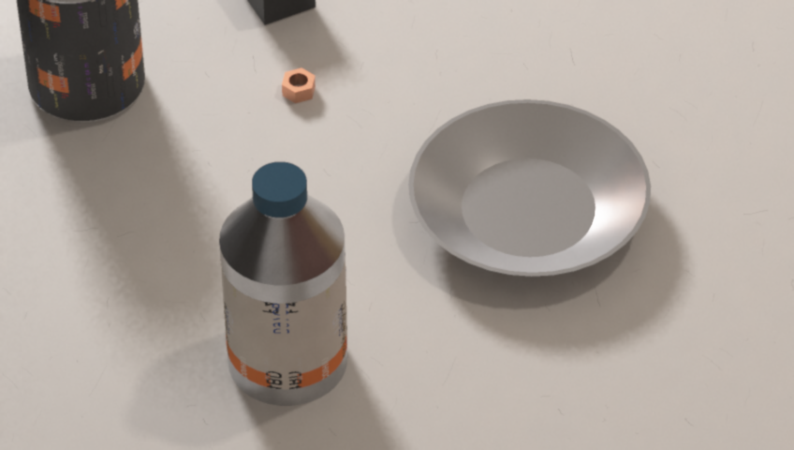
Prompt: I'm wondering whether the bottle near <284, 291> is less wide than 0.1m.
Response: Yep

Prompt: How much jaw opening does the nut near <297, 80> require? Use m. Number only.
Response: 0.02

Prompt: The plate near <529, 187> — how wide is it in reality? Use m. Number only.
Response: 0.14

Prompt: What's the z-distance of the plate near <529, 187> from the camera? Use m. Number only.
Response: 1.77

